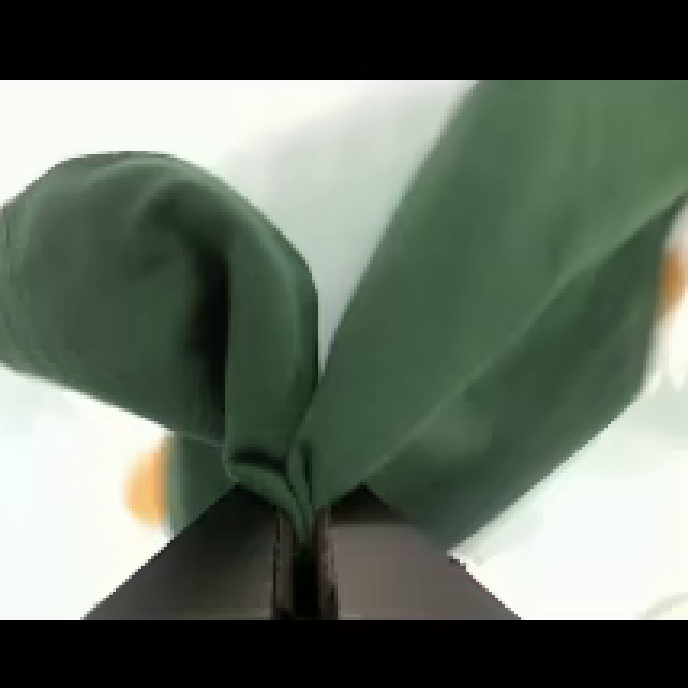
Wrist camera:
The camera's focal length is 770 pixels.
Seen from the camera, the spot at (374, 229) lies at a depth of 15.9 inches.
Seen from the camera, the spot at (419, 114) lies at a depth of 16.0 inches.
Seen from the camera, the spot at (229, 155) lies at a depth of 14.6 inches.
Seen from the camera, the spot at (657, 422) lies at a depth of 18.4 inches.
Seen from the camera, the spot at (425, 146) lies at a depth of 16.2 inches.
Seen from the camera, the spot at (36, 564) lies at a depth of 14.0 inches.
